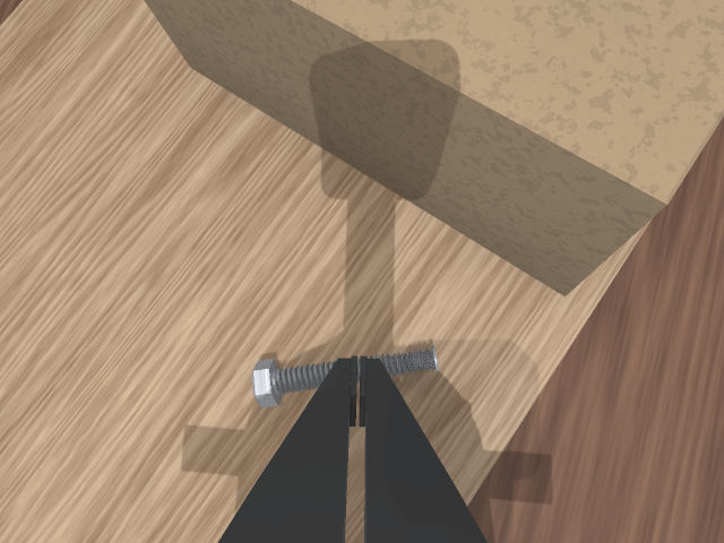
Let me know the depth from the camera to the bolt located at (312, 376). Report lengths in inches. 6.7
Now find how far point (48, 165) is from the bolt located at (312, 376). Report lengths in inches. 5.1
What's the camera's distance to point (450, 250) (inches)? 7.2
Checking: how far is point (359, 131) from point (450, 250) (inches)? 1.9
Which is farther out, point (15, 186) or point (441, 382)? point (15, 186)
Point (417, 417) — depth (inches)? 6.8
